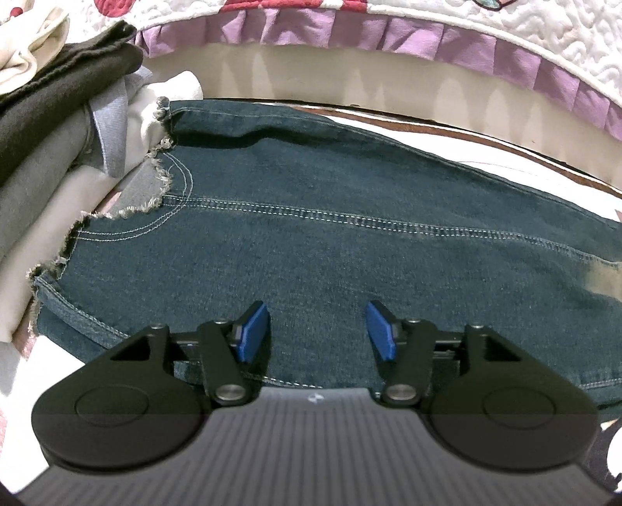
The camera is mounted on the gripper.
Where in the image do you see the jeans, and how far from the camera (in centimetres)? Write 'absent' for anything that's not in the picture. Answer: x=350, y=233, 19.0 centimeters
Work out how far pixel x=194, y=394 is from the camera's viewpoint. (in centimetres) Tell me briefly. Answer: The camera depth at pixel x=194, y=394 is 5.7 centimeters.
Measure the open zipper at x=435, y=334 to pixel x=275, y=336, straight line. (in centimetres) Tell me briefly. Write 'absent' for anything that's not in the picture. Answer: absent
